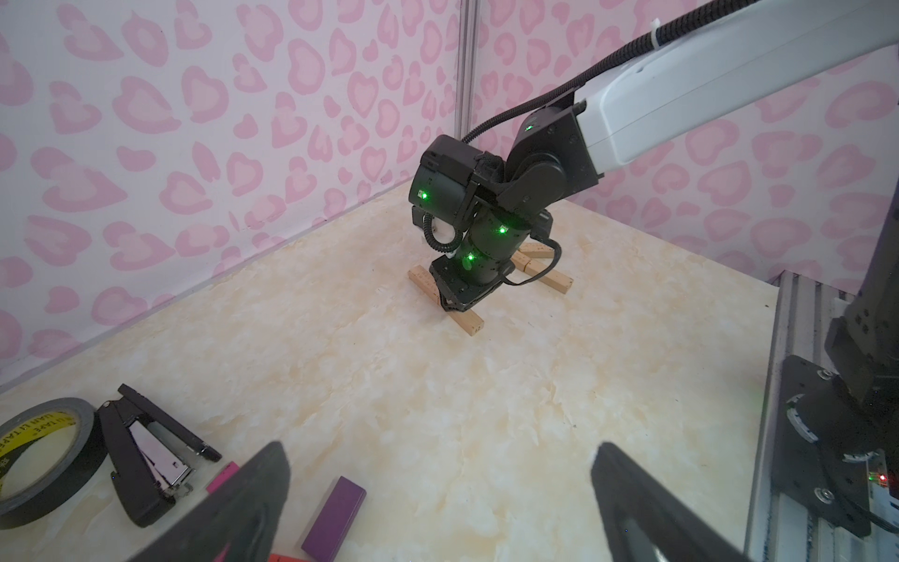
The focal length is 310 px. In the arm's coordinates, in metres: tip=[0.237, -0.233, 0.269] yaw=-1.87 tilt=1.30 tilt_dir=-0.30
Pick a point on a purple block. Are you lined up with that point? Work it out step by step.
Purple block: pixel (329, 529)
Spot straight below the gripper: below the image
Gap right in the image ≈ -0.098 m
Gap up in the image ≈ 0.032 m
Image right, in the arm's axes = (cos(yaw), sin(yaw)) = (cos(-1.87), sin(-1.87)) = (-0.295, -0.956)
Image up, in the arm's axes = (-sin(yaw), cos(yaw)) = (0.956, -0.295)
Move = gap right · image right + gap up · image up = -0.098 · (-0.295, -0.956) + 0.032 · (0.956, -0.295) = (0.060, 0.084) m
Target = tip + move = (0.237, -0.233) + (0.060, 0.084) = (0.297, -0.149) m
Distance to move = √(0.060² + 0.084²) = 0.103 m
Lined up (within 0.02 m)? 0.103 ≥ 0.02, so no
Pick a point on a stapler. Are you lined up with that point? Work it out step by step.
Stapler: pixel (151, 473)
Spot straight below the gripper: below the image
Gap right in the image ≈ -0.279 m
Gap up in the image ≈ 0.071 m
Image right, in the arm's axes = (cos(yaw), sin(yaw)) = (cos(-1.87), sin(-1.87)) = (-0.295, -0.956)
Image up, in the arm's axes = (-sin(yaw), cos(yaw)) = (0.956, -0.295)
Move = gap right · image right + gap up · image up = -0.279 · (-0.295, -0.956) + 0.071 · (0.956, -0.295) = (0.150, 0.246) m
Target = tip + move = (0.237, -0.233) + (0.150, 0.246) = (0.387, 0.013) m
Distance to move = √(0.150² + 0.246²) = 0.288 m
Lined up (within 0.02 m)? 0.288 ≥ 0.02, so no
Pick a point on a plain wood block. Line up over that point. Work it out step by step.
Plain wood block: pixel (419, 274)
Spot straight below the gripper: below the image
Gap right in the image ≈ -0.030 m
Gap up in the image ≈ 0.353 m
Image right, in the arm's axes = (cos(yaw), sin(yaw)) = (cos(-1.87), sin(-1.87)) = (-0.295, -0.956)
Image up, in the arm's axes = (-sin(yaw), cos(yaw)) = (0.956, -0.295)
Move = gap right · image right + gap up · image up = -0.030 · (-0.295, -0.956) + 0.353 · (0.956, -0.295) = (0.346, -0.075) m
Target = tip + move = (0.237, -0.233) + (0.346, -0.075) = (0.583, -0.308) m
Distance to move = √(0.346² + (-0.075)²) = 0.354 m
Lined up already (within 0.02 m)? 0.354 ≥ 0.02, so no
